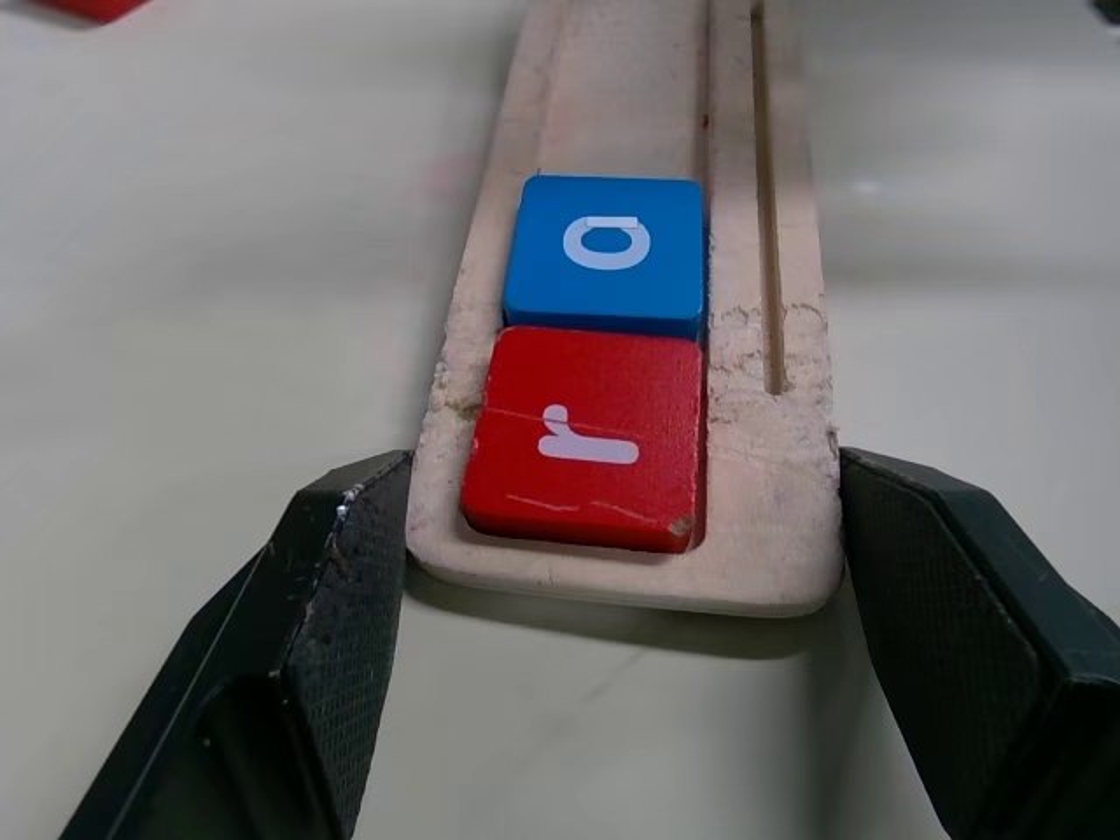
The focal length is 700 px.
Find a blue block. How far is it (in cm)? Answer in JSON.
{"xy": [608, 249], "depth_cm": 11.4}
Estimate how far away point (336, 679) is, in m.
0.070
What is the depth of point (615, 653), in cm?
10.2
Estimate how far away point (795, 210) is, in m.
0.125
